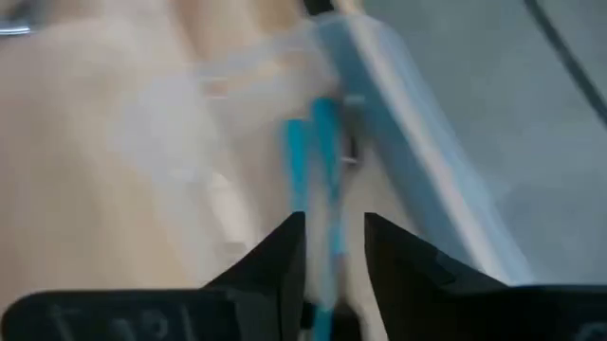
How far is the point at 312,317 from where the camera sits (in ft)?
0.61

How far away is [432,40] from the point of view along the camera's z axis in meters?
0.24

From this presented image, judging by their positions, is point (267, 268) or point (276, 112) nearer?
point (267, 268)

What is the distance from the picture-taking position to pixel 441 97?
235 millimetres

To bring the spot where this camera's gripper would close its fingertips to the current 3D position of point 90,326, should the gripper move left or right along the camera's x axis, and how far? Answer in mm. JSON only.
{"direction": "left", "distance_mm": 36}

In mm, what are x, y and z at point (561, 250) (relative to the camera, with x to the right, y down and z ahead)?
(182, 58, 219)

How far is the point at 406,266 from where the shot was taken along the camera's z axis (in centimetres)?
6.8

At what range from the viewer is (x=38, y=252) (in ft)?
0.61

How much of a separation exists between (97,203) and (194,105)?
89 millimetres

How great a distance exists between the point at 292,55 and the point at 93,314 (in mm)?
218

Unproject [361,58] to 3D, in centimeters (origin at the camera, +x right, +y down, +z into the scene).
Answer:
(3.7, -7.9, 21.5)

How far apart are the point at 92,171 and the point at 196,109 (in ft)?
0.26

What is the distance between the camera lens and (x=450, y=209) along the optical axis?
19.7cm

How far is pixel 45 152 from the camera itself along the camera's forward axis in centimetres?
19.9

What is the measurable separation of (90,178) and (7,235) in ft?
0.18

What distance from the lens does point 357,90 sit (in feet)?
0.73

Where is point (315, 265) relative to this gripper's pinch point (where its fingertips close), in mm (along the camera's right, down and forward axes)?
(-7, 43, 90)

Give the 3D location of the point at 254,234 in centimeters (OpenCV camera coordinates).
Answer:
(-3.6, 4.2, 20.0)

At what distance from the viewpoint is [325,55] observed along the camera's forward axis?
229 mm

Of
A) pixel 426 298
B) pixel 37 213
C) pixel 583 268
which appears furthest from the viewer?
pixel 583 268

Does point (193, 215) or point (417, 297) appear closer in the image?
point (417, 297)

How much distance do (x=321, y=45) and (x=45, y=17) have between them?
0.650ft

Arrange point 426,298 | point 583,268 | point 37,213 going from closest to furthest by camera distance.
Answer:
point 426,298 < point 37,213 < point 583,268

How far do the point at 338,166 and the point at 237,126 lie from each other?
75 millimetres

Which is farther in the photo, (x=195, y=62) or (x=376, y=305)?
(x=195, y=62)

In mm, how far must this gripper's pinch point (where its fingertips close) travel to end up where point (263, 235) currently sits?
103

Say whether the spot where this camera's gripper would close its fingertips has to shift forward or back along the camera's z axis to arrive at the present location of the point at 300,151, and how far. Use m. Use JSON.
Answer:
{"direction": "forward", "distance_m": 0.100}
